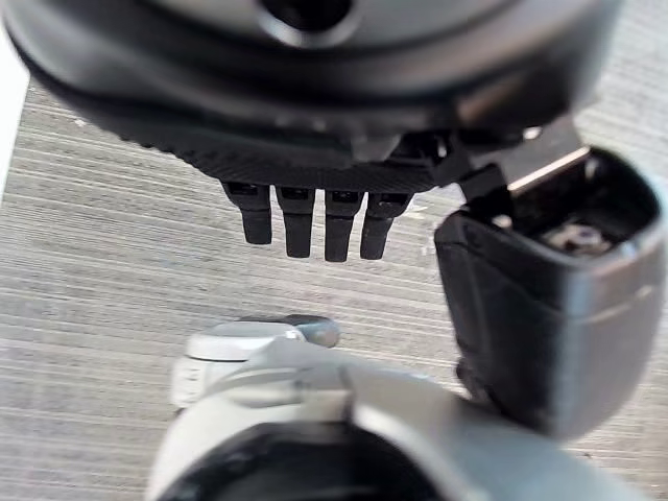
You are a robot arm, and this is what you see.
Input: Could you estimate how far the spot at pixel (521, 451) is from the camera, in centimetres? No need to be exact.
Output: 7 centimetres
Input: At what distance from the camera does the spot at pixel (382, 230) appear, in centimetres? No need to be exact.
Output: 16 centimetres
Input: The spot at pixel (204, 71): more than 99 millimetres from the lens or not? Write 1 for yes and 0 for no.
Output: 0
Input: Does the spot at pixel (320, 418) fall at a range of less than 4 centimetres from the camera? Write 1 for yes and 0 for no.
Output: 0
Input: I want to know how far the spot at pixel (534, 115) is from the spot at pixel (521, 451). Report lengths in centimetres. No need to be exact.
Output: 7 centimetres
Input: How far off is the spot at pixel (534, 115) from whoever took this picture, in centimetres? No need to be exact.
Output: 5 centimetres
